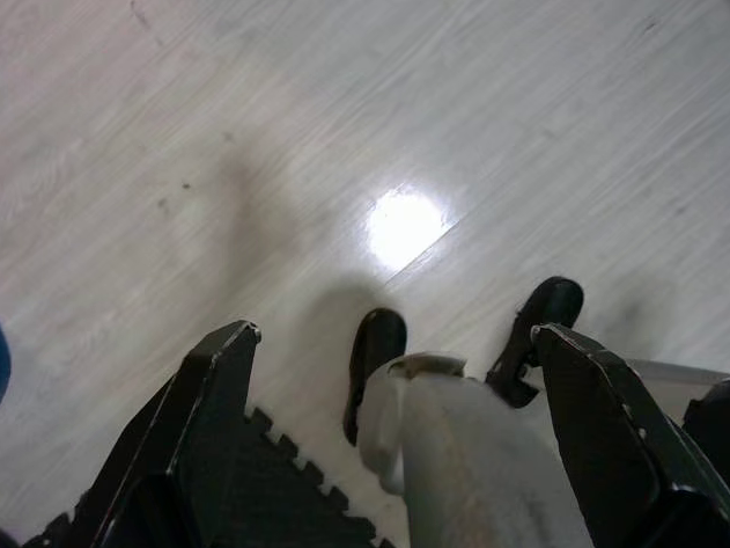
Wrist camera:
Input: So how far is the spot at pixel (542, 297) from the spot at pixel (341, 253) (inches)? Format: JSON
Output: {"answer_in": 10.9}
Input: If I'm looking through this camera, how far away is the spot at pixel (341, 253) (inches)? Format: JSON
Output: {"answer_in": 24.8}
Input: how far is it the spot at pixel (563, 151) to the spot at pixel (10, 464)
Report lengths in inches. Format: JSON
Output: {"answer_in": 33.4}
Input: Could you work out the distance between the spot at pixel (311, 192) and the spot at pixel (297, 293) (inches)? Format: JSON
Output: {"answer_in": 5.3}
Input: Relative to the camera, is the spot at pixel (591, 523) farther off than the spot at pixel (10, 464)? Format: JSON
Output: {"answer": false}
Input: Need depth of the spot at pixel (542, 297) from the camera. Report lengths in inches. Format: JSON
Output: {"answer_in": 25.0}
